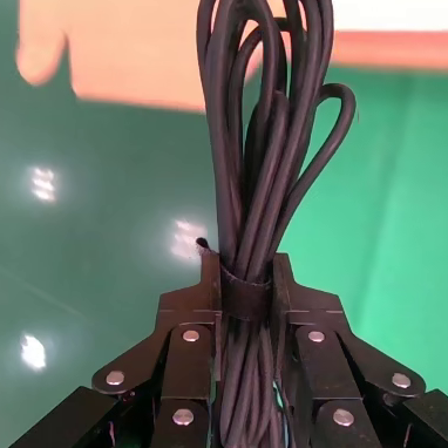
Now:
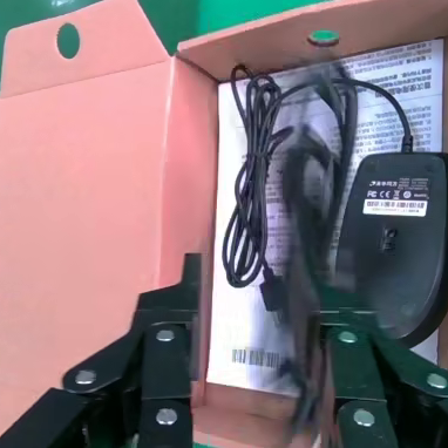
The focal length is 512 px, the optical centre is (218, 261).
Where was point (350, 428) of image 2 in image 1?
on the gripper
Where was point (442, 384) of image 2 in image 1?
on the gripper
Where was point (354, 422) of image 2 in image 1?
on the gripper
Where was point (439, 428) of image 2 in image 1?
on the gripper
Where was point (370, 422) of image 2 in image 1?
on the gripper
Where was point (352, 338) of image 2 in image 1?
on the gripper
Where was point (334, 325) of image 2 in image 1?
on the gripper
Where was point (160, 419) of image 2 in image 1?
on the gripper
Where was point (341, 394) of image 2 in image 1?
on the gripper
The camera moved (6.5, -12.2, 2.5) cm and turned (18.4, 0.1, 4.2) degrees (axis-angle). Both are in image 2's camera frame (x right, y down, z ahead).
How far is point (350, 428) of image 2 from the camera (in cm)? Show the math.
Same point in image 1: it moves with the camera, so can't triangulate
Depth by eye ≈ 9.3 cm
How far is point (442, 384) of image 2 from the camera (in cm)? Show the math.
Same point in image 1: it moves with the camera, so can't triangulate
Depth by eye ≈ 10.7 cm
